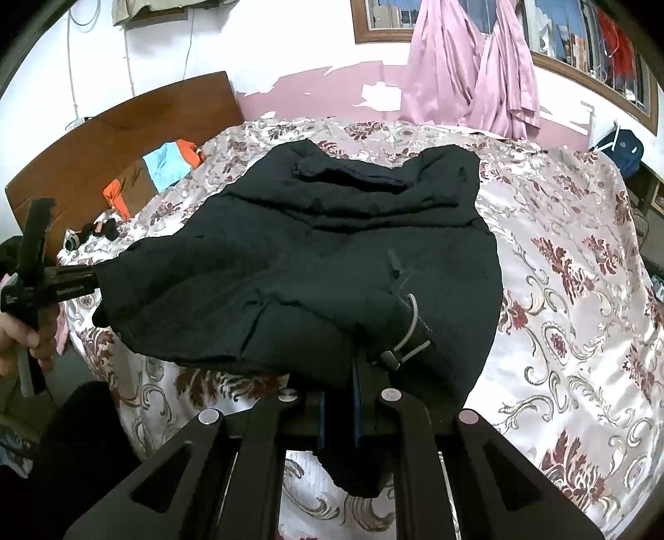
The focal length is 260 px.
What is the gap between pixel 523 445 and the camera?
150 mm

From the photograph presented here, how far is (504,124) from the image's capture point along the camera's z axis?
798mm

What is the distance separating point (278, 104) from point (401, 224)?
4.742 ft

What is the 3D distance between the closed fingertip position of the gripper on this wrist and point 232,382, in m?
0.18

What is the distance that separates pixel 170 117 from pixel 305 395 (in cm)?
149.2

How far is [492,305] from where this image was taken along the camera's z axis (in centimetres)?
22.9

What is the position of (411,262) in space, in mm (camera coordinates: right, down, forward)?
(93, -22, 296)

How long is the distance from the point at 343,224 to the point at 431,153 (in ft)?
0.83

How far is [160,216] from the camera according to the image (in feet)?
2.26

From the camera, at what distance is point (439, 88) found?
844mm

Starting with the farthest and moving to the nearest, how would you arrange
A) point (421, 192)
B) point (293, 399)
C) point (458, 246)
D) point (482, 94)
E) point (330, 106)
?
1. point (330, 106)
2. point (482, 94)
3. point (421, 192)
4. point (458, 246)
5. point (293, 399)

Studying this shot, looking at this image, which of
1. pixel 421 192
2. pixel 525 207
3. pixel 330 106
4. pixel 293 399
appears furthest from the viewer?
pixel 330 106

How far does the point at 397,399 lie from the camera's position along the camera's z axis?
0.07m

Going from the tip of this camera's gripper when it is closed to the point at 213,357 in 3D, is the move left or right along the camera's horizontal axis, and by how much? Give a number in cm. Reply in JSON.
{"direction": "left", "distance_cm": 6.0}

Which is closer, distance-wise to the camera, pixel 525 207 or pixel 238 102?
pixel 525 207

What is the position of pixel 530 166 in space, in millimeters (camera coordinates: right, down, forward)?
(711, -412, 647)

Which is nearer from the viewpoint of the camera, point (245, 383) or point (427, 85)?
point (245, 383)

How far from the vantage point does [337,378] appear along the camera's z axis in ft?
0.30

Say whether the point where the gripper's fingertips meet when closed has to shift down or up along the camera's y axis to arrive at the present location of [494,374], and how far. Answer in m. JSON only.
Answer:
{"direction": "down", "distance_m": 0.057}

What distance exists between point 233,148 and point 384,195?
1100mm

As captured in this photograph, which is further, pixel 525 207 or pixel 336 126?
pixel 336 126

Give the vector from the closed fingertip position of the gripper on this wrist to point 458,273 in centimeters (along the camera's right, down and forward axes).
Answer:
(14.0, -4.5, 13.5)

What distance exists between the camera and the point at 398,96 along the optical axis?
3.316ft

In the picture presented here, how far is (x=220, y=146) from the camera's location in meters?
1.14

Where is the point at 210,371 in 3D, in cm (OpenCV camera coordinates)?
(-14.7, 10.8, 26.4)

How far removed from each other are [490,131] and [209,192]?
3.999ft

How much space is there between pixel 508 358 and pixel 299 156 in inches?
21.73
